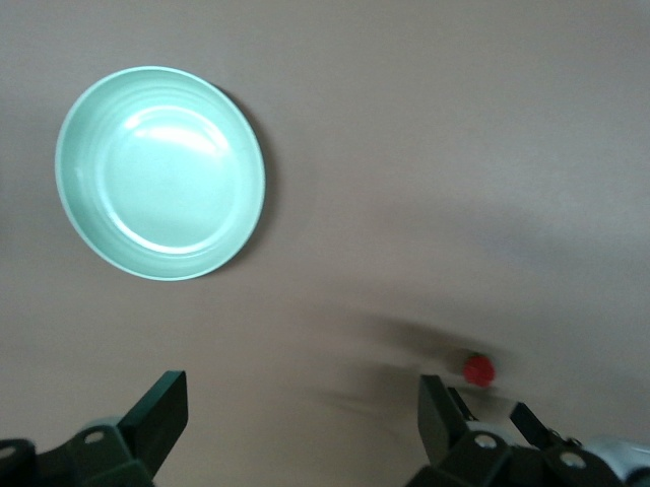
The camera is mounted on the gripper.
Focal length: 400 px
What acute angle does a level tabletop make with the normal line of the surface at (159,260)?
63 deg
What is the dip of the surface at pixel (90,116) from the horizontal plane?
28 deg
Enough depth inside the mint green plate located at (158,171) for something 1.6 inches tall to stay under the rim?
nope
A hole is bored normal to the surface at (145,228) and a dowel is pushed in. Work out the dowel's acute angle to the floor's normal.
2 deg
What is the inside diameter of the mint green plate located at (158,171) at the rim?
7.5 inches
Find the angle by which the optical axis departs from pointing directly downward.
12 deg
